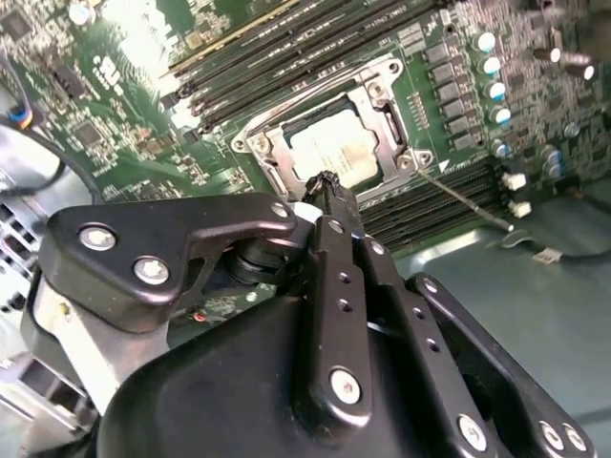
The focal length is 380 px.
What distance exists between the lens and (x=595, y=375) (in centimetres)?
15.6

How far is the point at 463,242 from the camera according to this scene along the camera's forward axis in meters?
0.254

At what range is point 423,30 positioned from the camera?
0.190 metres

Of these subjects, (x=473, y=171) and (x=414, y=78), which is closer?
(x=414, y=78)

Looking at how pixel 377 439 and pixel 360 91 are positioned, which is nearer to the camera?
pixel 377 439

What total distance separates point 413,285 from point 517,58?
15.5 cm

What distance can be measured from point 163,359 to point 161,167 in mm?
185

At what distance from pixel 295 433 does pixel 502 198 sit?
210mm

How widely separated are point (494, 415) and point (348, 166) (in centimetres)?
15.2

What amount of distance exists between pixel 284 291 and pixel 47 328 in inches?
2.45

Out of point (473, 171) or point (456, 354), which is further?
point (473, 171)

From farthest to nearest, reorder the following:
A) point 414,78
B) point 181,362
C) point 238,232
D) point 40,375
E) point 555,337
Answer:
point 40,375, point 414,78, point 555,337, point 238,232, point 181,362

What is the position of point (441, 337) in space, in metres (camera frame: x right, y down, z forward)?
(0.033, 0.027, 0.092)

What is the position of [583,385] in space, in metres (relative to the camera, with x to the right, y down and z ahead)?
(0.116, 0.066, 0.155)

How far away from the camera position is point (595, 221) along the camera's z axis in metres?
0.212

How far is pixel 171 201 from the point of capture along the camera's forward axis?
3.67 inches

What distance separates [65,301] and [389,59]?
0.185 metres

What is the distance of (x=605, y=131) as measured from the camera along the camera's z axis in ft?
0.717

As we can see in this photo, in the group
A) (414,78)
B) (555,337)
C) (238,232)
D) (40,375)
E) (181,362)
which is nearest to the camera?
(181,362)

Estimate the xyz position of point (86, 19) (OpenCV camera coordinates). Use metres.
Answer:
(-0.106, -0.100, 0.181)

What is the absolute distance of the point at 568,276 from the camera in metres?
0.198

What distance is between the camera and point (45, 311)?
0.253 ft

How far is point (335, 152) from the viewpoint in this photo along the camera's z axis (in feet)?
0.705
